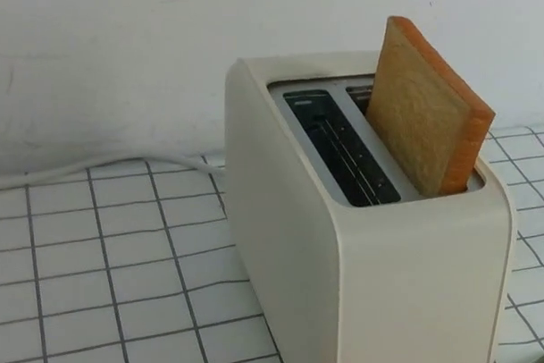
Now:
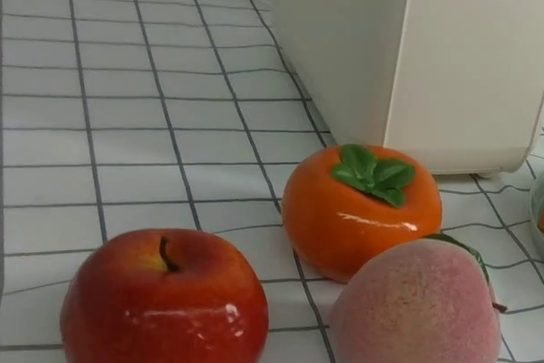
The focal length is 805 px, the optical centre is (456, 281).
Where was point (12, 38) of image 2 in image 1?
out of view
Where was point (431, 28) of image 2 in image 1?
[369, 304]
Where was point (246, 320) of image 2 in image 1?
out of view
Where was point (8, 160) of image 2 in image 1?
out of view
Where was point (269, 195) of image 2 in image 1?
out of view
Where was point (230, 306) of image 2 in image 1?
out of view
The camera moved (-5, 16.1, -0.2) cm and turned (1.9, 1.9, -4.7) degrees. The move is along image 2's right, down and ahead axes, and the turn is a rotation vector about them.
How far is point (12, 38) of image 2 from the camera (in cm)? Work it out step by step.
Same point in image 1: out of view, so can't triangulate
Depth ≈ 55.3 cm
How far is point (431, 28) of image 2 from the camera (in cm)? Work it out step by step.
Same point in image 1: (369, 304)
Lens distortion: small
Without the rotation = (369, 304) rotated by (-1.9, -1.9, 4.7) degrees = (339, 323)
Disparity in y = 323 - 28 = 295 px
Pixels from centre = 323 - 281 = 42 px
Depth = (focal length * move down - pixels from centre * move ahead) / disparity = (805 * 16.1 - 42 * (-0.2)) / 295 = (12960.5 - (-8.4)) / 295 = 12968.9 / 295 = 44.0 cm
